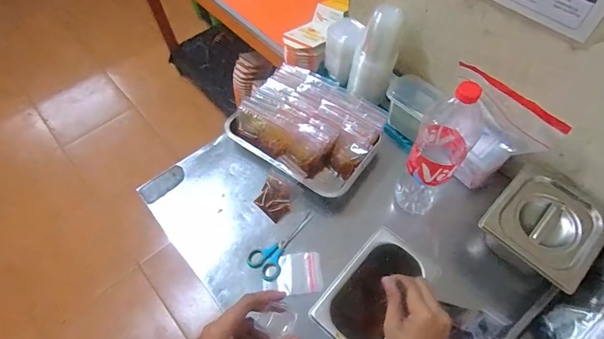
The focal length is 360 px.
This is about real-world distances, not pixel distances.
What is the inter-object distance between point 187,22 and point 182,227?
1.470m

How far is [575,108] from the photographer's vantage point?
53.8cm

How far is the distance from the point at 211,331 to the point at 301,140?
432 millimetres

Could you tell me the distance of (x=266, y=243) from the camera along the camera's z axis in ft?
2.281

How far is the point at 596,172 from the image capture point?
1.923 feet

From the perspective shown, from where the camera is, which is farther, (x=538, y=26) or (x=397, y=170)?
(x=397, y=170)

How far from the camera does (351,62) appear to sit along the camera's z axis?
2.684 ft

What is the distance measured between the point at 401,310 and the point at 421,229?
1.014 ft

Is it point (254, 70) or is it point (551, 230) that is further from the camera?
point (254, 70)

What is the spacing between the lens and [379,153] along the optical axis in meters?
0.809

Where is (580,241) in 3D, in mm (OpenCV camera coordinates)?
(455, 119, 566)

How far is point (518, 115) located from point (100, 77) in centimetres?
218.1

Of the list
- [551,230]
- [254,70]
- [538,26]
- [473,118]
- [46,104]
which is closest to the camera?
[538,26]

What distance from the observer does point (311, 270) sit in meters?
0.662

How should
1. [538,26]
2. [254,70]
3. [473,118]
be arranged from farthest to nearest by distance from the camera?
[254,70] → [473,118] → [538,26]

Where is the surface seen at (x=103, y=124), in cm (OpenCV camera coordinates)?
(-115.1, -26.5, 212.0)

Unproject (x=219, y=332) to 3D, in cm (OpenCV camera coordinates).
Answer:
(-9.0, 17.9, 39.7)

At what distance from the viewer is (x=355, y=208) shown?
75.9 centimetres

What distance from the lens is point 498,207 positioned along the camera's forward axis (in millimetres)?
609

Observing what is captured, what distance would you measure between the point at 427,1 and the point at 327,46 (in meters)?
0.259

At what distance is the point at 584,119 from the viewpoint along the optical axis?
0.533 m

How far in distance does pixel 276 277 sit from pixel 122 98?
190.9cm

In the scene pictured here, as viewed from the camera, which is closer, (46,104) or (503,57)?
(503,57)
